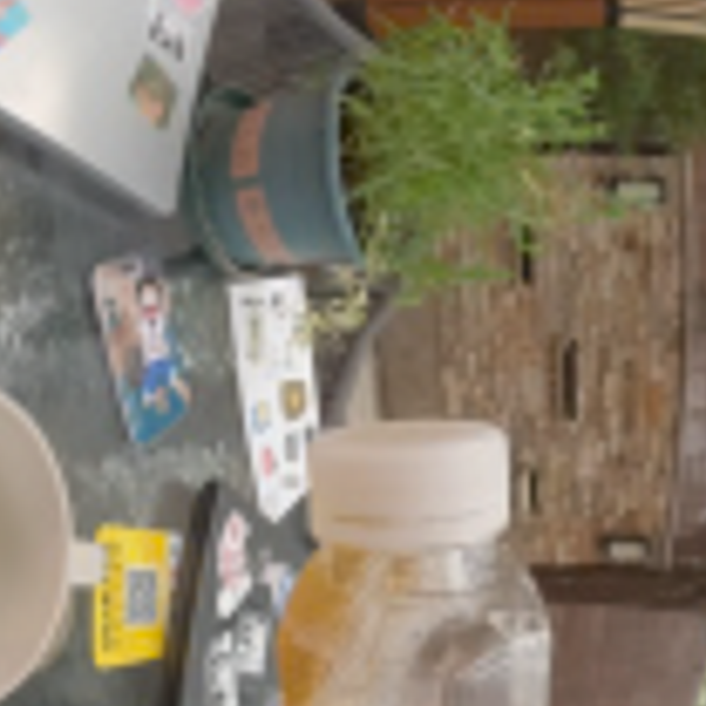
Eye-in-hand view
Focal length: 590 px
### What's the z-distance of the spot at pixel <227, 539> from the camera? Report lengths in mm.
419

### Camera distance of the spot at pixel <166, 78>? Report lengths in mm.
345

### Could you figure out which of the spot at pixel <213, 614> and the spot at pixel <315, 410> is farther away?
spot at pixel <315, 410>

### Estimate how far from the lens the spot at pixel <288, 471> is. Report lengths in mm.
551

### What's the depth to the spot at pixel <145, 390>? Report lengths in mm.
362

### Estimate, in the real 3D scene, the distance from the spot at pixel <213, 614> to the spot at pixel <288, 471>. Report lengths in mm.
183

